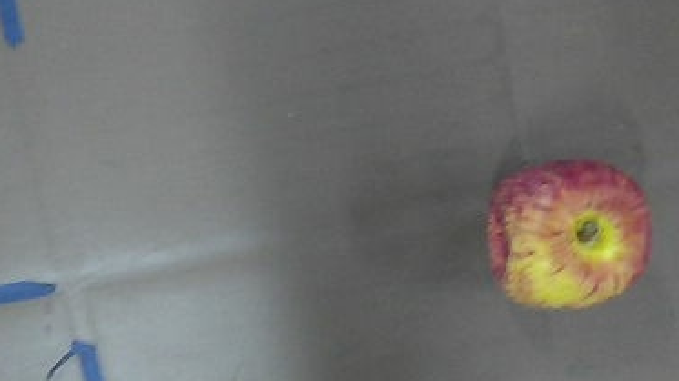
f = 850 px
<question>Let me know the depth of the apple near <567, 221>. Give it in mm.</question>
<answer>About 388 mm.</answer>
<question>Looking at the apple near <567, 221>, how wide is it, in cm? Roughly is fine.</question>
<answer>About 7 cm.</answer>
